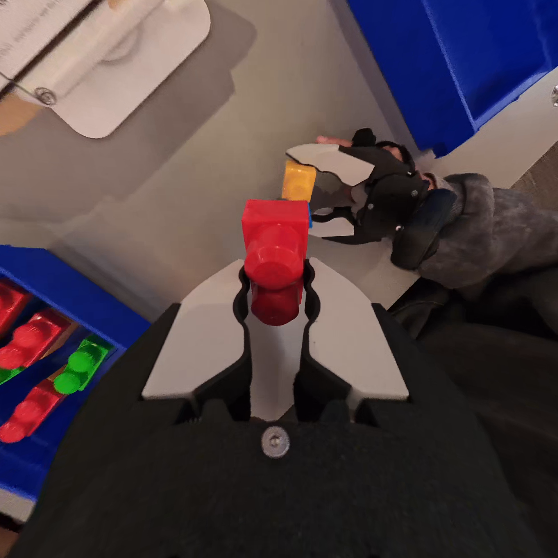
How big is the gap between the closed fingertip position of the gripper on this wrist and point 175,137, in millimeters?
287

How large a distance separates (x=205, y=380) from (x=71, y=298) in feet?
0.95

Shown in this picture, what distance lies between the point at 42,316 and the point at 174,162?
0.816 feet

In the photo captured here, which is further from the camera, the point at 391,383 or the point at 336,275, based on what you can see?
the point at 336,275

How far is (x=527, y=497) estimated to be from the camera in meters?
0.30

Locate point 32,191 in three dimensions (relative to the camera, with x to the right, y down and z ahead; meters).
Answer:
(-0.313, -0.112, 0.298)

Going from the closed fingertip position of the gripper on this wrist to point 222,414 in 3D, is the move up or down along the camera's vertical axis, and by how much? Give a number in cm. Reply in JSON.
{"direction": "down", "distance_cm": 4.2}

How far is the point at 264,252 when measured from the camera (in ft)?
0.32

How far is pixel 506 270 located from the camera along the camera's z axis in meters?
0.39

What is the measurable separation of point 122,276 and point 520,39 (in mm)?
675

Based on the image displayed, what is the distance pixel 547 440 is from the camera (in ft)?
1.03

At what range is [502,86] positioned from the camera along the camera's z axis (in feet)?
1.24

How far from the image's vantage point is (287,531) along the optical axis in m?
0.04

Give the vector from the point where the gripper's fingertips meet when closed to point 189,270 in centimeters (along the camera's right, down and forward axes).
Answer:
(-13.4, -0.3, 20.9)

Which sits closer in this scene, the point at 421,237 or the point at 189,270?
the point at 421,237

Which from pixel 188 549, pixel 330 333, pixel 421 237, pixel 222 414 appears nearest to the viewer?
pixel 188 549

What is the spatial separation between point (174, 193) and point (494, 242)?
0.45 metres

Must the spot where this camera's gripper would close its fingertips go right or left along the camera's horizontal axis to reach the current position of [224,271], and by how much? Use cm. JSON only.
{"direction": "left", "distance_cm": 2.5}

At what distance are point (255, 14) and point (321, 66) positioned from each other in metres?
0.10

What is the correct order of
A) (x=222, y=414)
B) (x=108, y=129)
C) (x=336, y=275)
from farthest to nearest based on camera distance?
1. (x=108, y=129)
2. (x=336, y=275)
3. (x=222, y=414)

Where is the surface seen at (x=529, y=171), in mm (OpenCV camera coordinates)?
(1346, -578, 1256)

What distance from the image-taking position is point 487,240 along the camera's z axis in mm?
316

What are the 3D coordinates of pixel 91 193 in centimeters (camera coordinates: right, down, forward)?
(-24.9, -11.3, 31.1)

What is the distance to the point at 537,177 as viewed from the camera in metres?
1.28

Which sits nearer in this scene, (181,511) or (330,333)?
(181,511)

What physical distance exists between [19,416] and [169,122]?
40.0 centimetres

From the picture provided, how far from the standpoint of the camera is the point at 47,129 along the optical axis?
0.948 feet
